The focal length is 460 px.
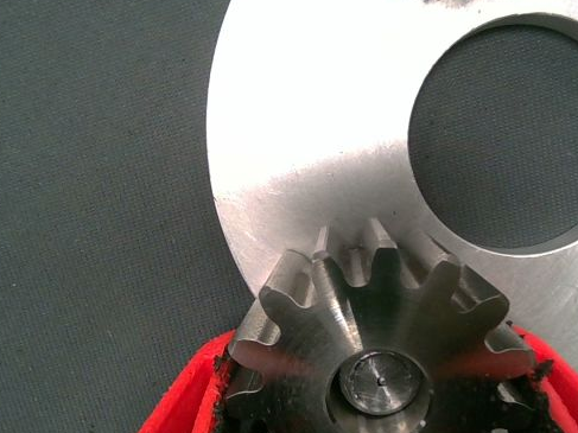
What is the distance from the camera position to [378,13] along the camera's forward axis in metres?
0.095

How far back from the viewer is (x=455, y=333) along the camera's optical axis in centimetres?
6.8

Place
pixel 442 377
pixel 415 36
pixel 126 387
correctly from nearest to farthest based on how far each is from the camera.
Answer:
pixel 442 377, pixel 415 36, pixel 126 387

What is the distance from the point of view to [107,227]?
112mm

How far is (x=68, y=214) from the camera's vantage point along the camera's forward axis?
0.113 meters

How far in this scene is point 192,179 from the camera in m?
0.109

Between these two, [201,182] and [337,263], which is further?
[201,182]

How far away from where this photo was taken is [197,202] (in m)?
0.109

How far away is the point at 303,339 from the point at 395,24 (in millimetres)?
68

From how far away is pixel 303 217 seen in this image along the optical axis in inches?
3.96

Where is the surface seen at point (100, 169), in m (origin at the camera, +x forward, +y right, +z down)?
(0.111, -0.044, -0.011)

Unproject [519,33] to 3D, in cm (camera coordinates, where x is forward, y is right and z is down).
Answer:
(9.9, 5.2, -4.1)

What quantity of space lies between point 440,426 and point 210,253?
0.064m

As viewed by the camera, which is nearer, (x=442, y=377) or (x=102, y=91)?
(x=442, y=377)

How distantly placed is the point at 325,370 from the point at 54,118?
8.6 cm

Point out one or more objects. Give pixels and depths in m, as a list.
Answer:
- pin (382, 381): 0.071 m
- round steel plate (300, 125): 0.099 m
- larger gear (385, 294): 0.068 m

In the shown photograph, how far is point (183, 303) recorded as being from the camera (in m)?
0.112
